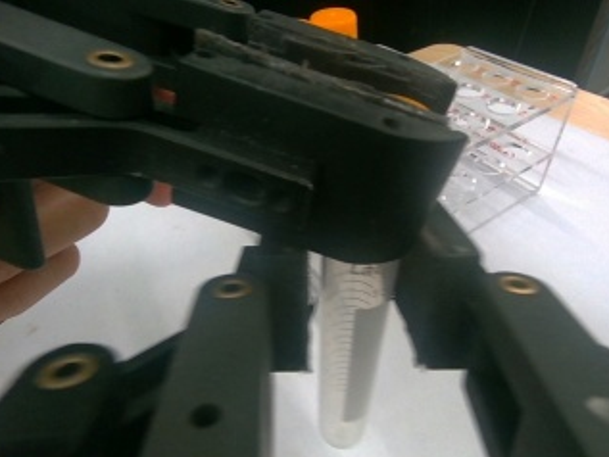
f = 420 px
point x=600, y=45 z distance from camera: 1.228 m
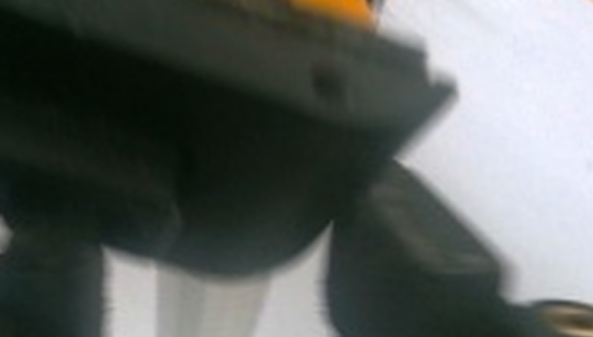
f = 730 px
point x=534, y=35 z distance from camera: 0.303 m
